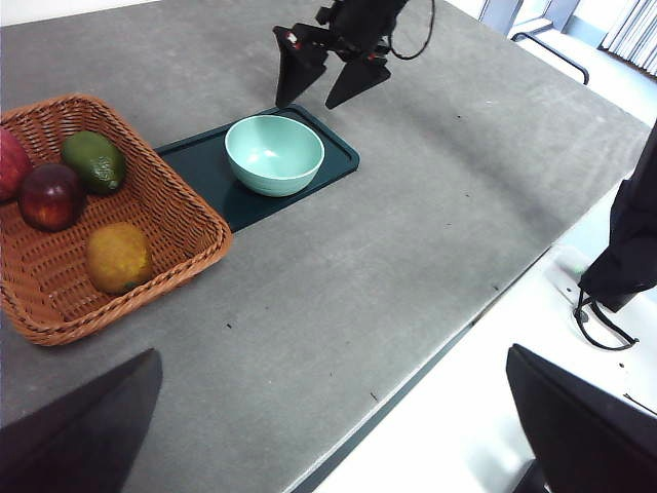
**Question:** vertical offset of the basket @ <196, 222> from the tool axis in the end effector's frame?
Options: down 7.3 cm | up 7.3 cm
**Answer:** down 7.3 cm

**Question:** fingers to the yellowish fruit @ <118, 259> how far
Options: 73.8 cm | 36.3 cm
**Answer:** 36.3 cm

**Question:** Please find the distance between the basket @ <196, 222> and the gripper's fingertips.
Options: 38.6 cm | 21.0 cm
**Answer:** 38.6 cm

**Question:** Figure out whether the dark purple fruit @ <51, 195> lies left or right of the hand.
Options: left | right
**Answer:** left

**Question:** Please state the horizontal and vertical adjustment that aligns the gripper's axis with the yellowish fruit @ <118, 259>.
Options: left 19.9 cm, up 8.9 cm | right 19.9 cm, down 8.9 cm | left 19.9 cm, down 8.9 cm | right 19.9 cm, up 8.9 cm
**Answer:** left 19.9 cm, down 8.9 cm

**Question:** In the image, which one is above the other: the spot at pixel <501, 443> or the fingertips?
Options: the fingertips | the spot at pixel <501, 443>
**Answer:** the fingertips

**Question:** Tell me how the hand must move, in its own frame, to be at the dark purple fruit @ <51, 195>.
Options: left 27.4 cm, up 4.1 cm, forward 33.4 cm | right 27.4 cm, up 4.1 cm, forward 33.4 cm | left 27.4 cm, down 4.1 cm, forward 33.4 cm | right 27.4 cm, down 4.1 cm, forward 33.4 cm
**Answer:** left 27.4 cm, down 4.1 cm, forward 33.4 cm

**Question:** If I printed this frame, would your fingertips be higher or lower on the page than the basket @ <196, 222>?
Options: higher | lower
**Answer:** lower

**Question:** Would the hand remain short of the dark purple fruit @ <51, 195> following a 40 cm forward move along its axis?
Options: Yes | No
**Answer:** No

